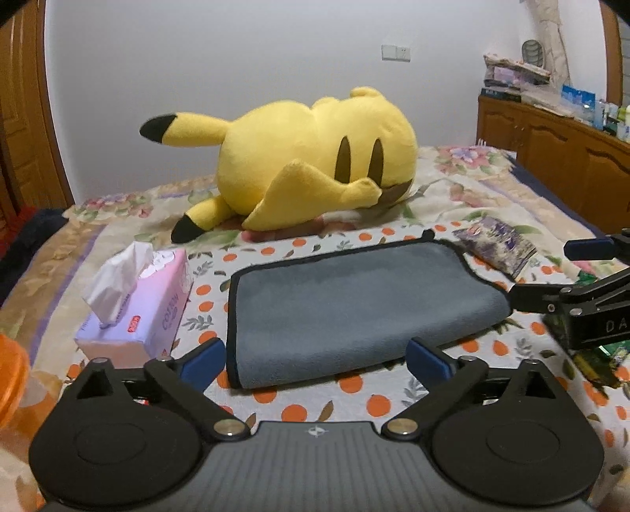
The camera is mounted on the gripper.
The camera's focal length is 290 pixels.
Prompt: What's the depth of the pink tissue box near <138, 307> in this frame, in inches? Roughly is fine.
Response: 10 inches

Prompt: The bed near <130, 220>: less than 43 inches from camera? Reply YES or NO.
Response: YES

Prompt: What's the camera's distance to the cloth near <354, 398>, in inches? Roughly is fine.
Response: 9 inches

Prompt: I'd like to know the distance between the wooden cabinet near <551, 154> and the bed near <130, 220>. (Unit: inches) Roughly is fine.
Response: 67 inches

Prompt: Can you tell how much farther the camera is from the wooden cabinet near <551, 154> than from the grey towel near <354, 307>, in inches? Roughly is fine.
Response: 28 inches

